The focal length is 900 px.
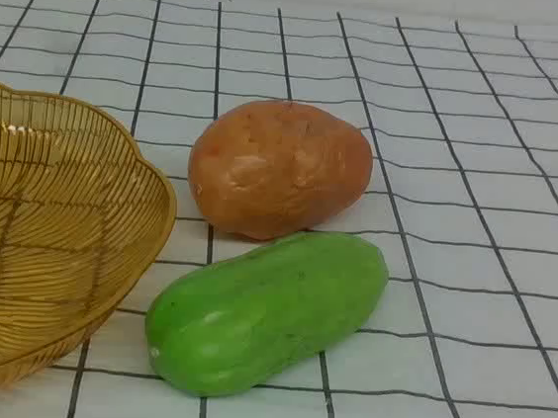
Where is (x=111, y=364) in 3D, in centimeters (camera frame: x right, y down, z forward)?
(-6.4, 5.9, 33.7)

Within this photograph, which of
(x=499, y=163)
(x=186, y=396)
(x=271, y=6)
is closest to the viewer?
(x=186, y=396)

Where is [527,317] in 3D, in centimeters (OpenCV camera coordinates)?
(11.0, 4.9, 40.6)

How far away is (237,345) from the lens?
318mm

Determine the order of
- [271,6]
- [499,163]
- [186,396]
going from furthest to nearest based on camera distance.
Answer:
[271,6]
[499,163]
[186,396]

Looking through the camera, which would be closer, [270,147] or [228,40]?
[270,147]

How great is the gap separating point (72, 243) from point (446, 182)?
21.5 cm

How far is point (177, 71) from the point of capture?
23.74 inches

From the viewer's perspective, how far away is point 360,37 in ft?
2.27

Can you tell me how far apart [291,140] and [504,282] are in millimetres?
120

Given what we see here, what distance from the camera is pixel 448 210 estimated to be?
0.48 meters

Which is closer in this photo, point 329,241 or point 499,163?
point 329,241

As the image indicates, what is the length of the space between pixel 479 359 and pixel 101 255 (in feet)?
0.54

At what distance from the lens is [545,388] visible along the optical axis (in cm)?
36.5

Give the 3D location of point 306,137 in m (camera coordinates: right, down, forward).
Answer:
(0.012, -0.032, 0.413)

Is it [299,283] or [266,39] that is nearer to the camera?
[299,283]

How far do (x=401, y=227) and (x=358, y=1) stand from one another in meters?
0.35

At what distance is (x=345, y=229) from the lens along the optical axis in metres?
0.45

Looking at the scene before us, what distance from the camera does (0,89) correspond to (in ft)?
1.43

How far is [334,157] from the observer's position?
421 millimetres

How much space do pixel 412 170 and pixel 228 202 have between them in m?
0.14

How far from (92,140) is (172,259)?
68 millimetres

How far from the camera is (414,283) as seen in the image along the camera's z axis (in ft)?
1.36
